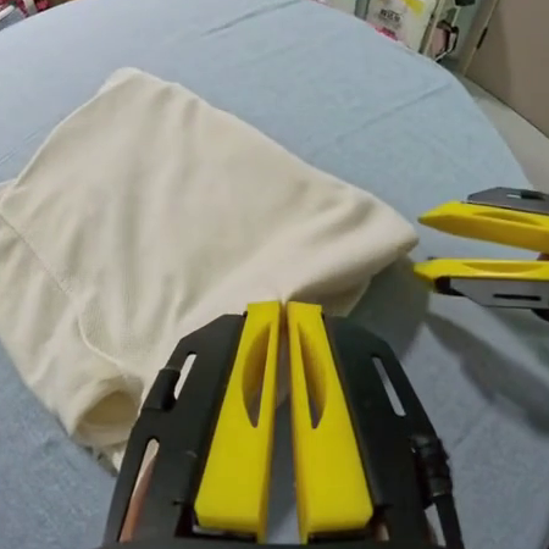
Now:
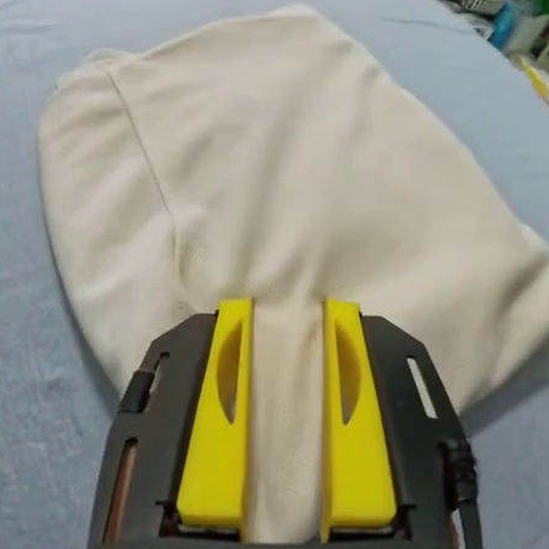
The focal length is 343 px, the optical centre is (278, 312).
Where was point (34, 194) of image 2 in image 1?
out of view
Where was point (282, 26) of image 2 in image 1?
[111, 100]
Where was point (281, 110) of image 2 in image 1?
[125, 184]
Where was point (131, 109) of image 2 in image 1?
[22, 234]
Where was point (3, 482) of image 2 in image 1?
[41, 520]
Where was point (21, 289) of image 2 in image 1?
[6, 391]
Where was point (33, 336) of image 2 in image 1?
[25, 418]
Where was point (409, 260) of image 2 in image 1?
[247, 262]
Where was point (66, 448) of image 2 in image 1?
[70, 481]
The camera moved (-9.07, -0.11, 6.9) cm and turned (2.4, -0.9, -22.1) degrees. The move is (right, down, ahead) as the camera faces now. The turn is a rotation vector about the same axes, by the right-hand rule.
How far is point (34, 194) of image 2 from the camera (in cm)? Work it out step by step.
Same point in image 1: out of view, so can't triangulate
Estimated depth ≈ 20.9 cm
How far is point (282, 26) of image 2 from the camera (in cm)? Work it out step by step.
Same point in image 1: (111, 100)
Lens distortion: too large to triangulate
Estimated depth ≈ 28.0 cm
